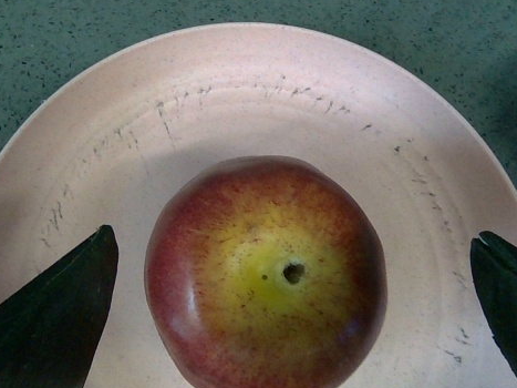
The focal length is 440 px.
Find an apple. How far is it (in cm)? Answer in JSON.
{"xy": [266, 284], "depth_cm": 11.4}
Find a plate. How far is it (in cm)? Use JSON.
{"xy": [189, 100], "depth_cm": 21.6}
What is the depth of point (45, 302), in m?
0.07
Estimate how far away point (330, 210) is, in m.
0.12
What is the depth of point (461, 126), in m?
0.20
